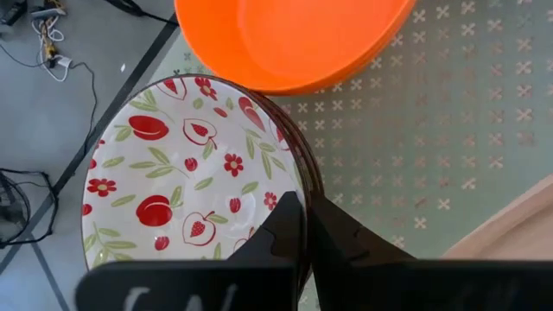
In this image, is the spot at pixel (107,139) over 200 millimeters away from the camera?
No
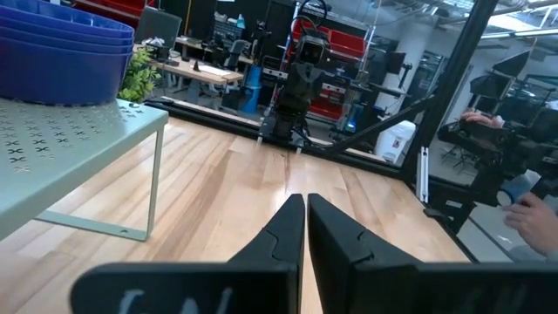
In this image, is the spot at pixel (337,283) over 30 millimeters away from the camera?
Yes
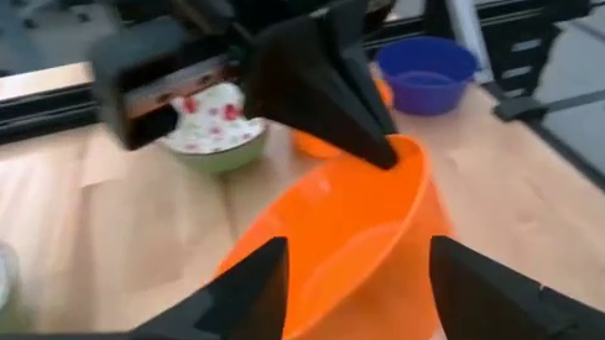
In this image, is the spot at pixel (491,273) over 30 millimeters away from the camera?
Yes
